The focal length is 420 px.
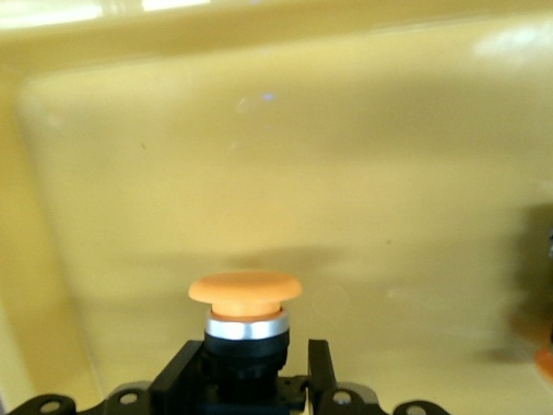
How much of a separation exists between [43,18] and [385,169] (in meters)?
0.129

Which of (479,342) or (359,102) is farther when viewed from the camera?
(479,342)

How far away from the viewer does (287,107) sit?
16.5 centimetres

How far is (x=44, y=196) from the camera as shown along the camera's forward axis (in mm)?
174

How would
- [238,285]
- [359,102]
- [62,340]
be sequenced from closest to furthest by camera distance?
[238,285]
[359,102]
[62,340]

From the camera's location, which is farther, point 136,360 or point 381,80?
point 136,360

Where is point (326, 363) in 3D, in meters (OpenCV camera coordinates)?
(0.016, 0.051, 0.138)

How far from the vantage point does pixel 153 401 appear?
11.6cm

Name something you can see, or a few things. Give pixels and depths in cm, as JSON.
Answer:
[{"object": "yellow button", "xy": [246, 306], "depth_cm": 14.0}, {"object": "yellow tray", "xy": [392, 164], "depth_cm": 17.1}]

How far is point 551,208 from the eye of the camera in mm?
177

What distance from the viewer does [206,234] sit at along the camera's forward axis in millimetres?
180

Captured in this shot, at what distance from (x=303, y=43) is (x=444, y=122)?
64 millimetres

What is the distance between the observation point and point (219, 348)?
0.137 metres

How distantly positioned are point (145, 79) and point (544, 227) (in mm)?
176

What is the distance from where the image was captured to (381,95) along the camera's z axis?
0.535ft

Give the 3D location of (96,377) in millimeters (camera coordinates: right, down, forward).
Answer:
(-85, 81, 200)

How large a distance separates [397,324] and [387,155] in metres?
0.080

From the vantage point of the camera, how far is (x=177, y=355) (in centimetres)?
14.5
